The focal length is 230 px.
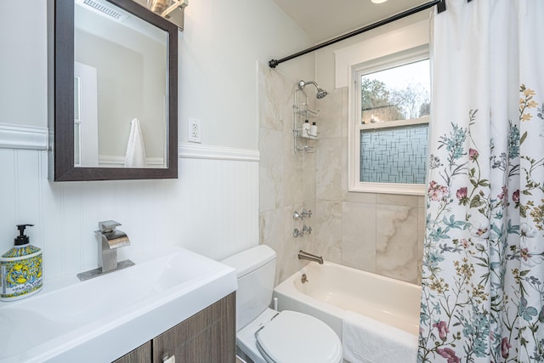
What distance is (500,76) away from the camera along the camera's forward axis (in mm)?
1053

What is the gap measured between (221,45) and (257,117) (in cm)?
47

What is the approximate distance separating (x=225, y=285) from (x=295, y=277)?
1.27 metres

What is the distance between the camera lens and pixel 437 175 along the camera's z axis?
1.17m

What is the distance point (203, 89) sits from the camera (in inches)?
48.3

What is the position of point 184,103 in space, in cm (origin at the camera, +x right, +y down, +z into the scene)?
(-43, -39, 113)

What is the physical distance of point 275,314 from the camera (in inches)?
54.8

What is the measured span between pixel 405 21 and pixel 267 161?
156 centimetres

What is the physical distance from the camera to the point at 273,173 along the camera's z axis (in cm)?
173

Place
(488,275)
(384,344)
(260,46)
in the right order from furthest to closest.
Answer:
1. (260,46)
2. (384,344)
3. (488,275)

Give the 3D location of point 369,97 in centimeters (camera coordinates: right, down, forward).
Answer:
(88, -76, 208)

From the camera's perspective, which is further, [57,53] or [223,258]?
[223,258]

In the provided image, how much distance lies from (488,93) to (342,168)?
115 cm

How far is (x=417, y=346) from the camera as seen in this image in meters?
1.19

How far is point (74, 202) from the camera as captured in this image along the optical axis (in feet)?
2.66

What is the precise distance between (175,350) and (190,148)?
832 mm

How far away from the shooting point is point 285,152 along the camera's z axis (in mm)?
1858

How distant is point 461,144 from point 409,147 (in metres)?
0.80

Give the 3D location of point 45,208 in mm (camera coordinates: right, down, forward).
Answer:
(-744, 89, 753)

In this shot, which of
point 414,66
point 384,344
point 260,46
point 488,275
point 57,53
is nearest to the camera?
point 57,53

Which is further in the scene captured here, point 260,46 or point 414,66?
point 414,66

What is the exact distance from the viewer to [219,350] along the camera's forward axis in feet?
2.55

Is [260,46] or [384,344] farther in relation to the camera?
[260,46]
